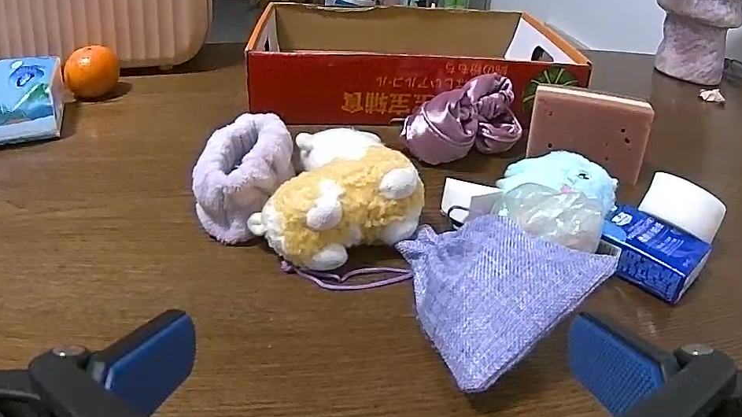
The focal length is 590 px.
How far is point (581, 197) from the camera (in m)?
0.34
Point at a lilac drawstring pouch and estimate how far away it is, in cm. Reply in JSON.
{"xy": [502, 294], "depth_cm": 27.5}
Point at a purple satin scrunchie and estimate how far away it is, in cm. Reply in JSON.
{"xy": [463, 117], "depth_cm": 48.1}
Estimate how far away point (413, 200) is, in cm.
36.6
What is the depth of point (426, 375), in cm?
28.4
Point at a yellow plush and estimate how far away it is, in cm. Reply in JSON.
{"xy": [345, 204], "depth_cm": 34.7}
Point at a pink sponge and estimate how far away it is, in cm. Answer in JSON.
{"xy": [592, 133], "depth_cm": 46.5}
